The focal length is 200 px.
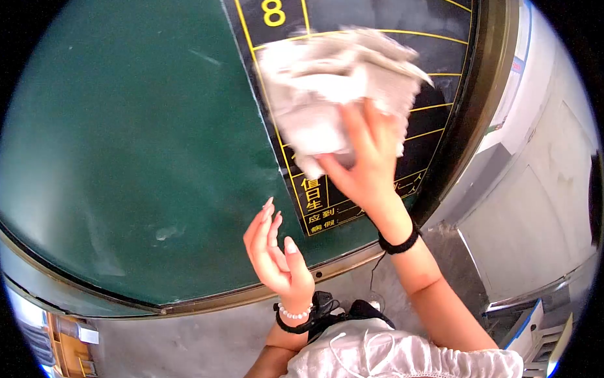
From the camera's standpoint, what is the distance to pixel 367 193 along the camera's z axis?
222mm

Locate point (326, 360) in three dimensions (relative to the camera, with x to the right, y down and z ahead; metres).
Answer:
(0.036, 0.234, 0.198)

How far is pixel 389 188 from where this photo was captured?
0.743ft

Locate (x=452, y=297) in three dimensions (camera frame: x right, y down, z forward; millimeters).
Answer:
(256, 178, 229)

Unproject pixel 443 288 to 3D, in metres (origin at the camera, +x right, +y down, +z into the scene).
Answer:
(0.247, 0.168, 0.252)

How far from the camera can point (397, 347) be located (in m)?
0.19

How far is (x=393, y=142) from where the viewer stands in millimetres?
212

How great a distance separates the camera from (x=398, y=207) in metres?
0.25

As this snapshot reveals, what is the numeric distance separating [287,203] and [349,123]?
0.16m

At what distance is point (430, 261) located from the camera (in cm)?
28.6

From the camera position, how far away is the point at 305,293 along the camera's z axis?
22.0cm

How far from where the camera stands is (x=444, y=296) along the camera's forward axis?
238 millimetres

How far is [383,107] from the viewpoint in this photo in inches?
6.67
